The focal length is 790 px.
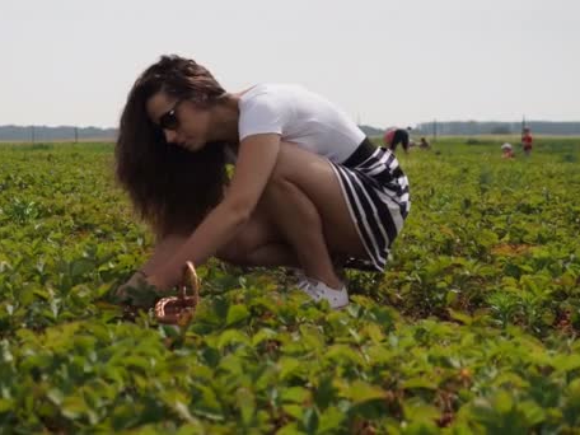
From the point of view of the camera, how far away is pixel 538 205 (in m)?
7.77

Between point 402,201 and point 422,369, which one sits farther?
point 402,201

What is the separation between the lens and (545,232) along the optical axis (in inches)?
220

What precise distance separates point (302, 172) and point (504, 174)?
10.2m

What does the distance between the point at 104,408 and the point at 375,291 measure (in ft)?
7.48

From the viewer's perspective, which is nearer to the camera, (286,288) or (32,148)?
(286,288)

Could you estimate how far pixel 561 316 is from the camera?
358 cm

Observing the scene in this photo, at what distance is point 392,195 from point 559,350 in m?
1.41

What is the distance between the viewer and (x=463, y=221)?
6.08m

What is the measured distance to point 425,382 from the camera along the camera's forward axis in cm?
207

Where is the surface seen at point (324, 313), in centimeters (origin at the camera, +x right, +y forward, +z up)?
(12, 282, -34)

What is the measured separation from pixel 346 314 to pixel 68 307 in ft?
3.20

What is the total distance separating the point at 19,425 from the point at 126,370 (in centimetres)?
32

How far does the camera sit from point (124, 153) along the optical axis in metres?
3.47

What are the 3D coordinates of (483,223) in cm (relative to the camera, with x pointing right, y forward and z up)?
(155, 642, -5)

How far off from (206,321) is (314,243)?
977 mm

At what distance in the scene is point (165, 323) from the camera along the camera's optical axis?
8.76 feet

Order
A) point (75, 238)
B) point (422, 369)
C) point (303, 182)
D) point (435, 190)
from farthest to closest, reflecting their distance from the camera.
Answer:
point (435, 190) → point (75, 238) → point (303, 182) → point (422, 369)

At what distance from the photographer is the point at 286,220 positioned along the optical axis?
3.44 m

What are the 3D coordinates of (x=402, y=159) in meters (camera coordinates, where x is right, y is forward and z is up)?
(3.00, 21.30, 1.55)

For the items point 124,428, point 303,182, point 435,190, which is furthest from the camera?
point 435,190

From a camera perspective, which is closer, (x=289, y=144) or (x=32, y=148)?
(x=289, y=144)

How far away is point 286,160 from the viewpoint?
11.0 feet
